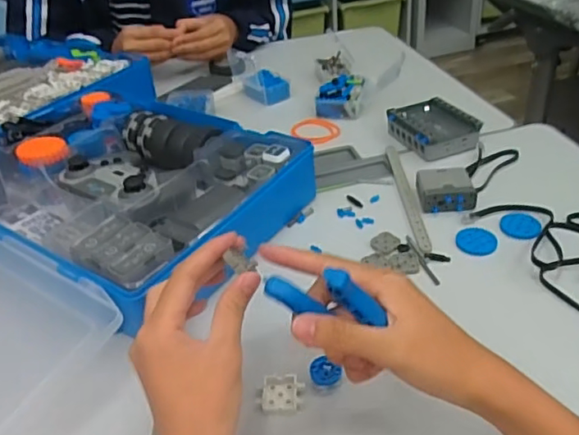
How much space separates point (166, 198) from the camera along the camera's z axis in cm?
57.4

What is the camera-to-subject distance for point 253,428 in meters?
0.404

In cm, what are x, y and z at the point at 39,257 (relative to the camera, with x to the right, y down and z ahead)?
(-21.3, 3.4, 48.7)

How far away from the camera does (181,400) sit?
0.314 m

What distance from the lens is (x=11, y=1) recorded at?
1041 mm

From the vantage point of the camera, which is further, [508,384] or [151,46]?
[151,46]

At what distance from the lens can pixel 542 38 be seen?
119.6cm

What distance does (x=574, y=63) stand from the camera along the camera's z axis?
1955mm

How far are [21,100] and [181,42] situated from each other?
0.875 feet

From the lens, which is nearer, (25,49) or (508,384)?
(508,384)

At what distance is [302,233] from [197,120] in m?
0.198

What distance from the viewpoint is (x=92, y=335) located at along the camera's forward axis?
43.4 centimetres

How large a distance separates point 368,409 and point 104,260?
9.56 inches

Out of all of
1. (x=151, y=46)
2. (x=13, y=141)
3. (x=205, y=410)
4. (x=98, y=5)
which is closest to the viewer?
(x=205, y=410)

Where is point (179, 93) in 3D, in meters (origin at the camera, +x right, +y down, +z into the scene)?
(-0.161, -0.182, 0.827)

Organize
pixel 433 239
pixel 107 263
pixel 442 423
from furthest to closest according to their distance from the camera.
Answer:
pixel 433 239
pixel 107 263
pixel 442 423

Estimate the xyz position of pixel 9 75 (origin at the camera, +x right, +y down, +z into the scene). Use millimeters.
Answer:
(-415, -210, 846)

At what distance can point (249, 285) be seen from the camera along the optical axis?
0.358 metres

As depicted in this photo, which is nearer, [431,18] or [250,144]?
[250,144]

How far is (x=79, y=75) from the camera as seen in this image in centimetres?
81.4

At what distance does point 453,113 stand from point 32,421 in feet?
1.839

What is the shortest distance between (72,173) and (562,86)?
1.241m

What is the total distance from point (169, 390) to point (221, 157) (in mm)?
331
